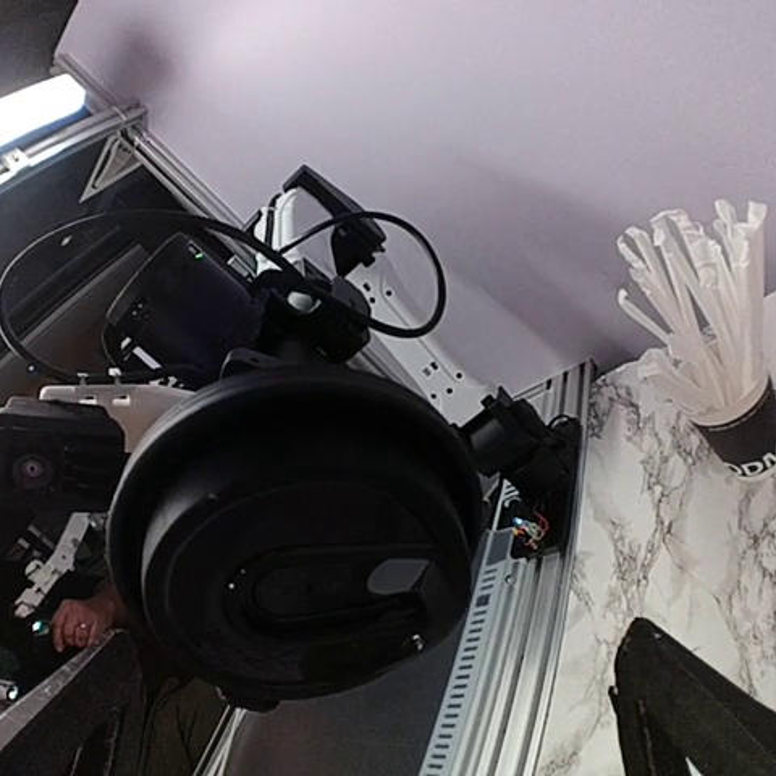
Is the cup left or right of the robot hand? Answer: Right.
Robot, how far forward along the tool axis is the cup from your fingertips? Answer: 254 mm.
